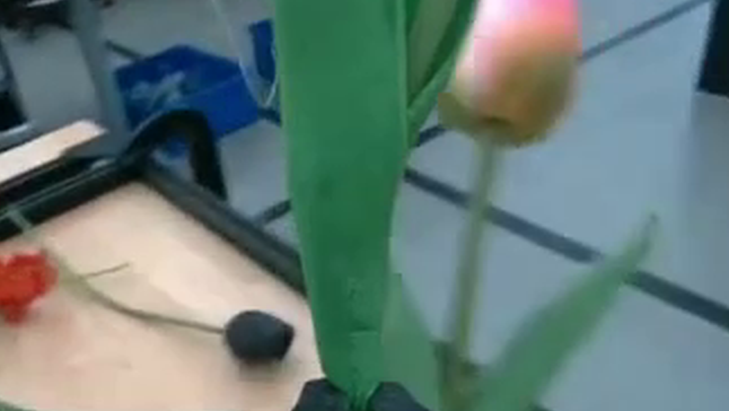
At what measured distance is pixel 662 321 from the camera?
1674mm

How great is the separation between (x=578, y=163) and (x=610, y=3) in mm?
1347

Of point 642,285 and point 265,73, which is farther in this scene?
point 265,73

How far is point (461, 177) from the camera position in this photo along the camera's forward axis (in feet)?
7.420

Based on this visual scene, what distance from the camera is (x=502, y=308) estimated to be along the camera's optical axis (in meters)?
1.738

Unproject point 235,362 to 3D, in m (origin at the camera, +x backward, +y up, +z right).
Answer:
(-0.448, -0.100, -0.082)

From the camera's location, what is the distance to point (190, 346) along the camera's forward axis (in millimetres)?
465

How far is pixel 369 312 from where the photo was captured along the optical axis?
0.099m

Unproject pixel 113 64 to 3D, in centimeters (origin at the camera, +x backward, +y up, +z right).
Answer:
(-332.0, 64.9, -116.1)

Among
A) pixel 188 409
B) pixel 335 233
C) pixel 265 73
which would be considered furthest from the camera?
pixel 265 73

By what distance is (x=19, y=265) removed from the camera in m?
0.481

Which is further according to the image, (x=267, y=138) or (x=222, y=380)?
(x=267, y=138)

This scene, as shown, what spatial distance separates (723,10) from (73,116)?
92.27 inches

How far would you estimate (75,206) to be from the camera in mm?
639

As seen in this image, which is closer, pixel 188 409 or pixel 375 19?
pixel 375 19

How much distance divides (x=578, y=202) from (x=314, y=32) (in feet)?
6.884

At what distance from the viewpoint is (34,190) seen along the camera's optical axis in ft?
2.147

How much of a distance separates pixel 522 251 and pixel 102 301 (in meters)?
1.509

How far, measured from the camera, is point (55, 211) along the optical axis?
625 millimetres

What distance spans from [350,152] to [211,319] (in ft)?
1.356

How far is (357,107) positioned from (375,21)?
1.2 cm

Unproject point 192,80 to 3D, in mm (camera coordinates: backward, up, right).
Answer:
(-2902, 495, -691)

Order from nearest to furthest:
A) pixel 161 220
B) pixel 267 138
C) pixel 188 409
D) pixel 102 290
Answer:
pixel 188 409, pixel 102 290, pixel 161 220, pixel 267 138
